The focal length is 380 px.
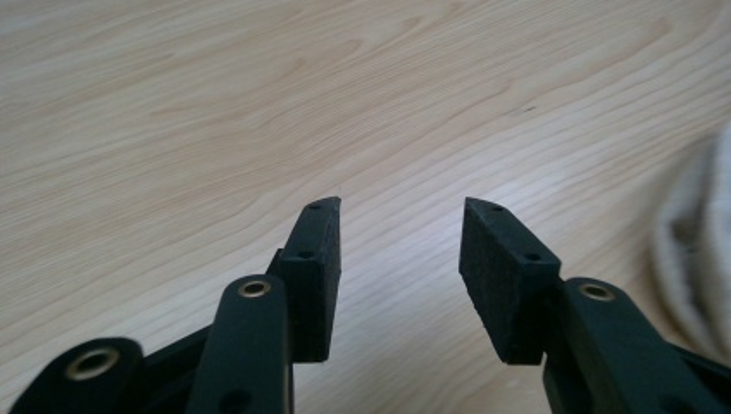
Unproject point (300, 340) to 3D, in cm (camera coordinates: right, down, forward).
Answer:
(-1.4, 2.8, 8.0)

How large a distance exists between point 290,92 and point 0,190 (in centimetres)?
16.1

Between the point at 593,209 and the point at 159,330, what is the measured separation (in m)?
0.193

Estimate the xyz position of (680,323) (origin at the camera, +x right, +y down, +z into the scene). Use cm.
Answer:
(11.8, 4.3, 13.9)

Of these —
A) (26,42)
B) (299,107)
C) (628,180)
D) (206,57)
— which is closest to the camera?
(628,180)

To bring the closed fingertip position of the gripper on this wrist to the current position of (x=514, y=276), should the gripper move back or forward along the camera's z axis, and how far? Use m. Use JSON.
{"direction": "back", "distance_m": 0.039}

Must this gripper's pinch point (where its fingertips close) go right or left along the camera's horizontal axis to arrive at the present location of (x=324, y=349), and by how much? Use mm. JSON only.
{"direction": "left", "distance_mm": 18}

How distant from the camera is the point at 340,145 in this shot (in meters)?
0.200

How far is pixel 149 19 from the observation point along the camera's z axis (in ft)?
0.950

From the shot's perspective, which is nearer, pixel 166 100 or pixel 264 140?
pixel 264 140

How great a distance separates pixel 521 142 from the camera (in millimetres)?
194

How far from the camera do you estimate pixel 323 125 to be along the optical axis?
0.690 ft

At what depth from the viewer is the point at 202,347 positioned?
6.7 cm

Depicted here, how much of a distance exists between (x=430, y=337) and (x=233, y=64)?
213 millimetres

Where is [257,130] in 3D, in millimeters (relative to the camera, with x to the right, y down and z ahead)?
(-61, -44, 211)

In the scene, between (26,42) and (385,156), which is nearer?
(385,156)

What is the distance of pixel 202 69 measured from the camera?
0.812ft

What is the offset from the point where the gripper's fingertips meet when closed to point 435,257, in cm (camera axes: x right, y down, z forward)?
(2.0, 1.4, 4.7)

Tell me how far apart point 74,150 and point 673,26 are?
1.239ft

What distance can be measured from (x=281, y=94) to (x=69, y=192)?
12.4 cm

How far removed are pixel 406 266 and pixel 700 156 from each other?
15.8 centimetres

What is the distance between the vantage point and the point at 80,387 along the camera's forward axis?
5.1cm

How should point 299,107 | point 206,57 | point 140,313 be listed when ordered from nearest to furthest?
point 140,313 < point 299,107 < point 206,57

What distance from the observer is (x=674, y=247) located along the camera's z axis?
15.6cm

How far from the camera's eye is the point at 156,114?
8.82 inches

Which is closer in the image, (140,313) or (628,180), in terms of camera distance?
(140,313)

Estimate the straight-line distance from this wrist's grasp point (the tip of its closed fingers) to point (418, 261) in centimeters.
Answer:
5.0
